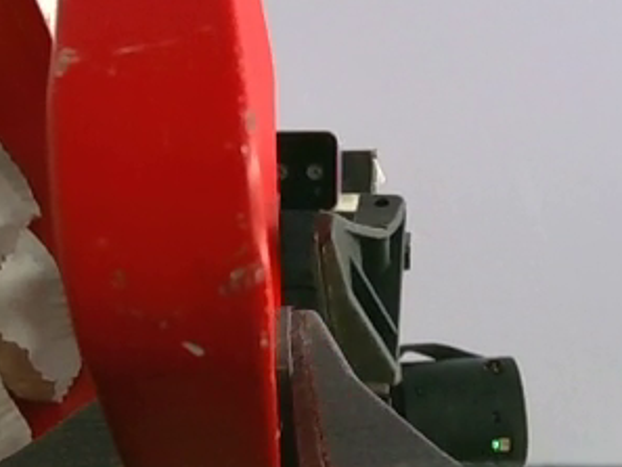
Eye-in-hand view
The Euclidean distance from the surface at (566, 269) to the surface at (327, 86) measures 31 centimeters.
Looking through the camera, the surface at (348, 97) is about 86 centimeters away.
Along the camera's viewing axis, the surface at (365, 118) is 86 centimeters out.
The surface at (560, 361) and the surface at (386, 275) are 55 centimeters apart.
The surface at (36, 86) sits 37 centimeters from the camera.
